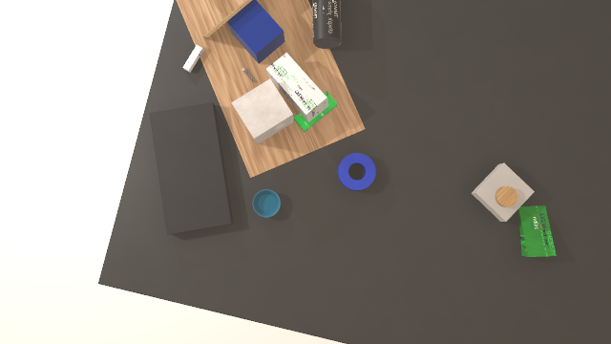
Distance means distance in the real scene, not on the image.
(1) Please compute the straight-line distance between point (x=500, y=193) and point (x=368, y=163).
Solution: 24.1 centimeters
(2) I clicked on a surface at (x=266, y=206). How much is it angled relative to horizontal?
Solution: 2 degrees
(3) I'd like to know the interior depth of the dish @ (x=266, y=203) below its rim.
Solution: 1.4 centimeters
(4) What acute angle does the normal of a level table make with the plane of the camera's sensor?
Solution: 85 degrees
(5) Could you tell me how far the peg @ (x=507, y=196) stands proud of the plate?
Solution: 1.0 centimeters
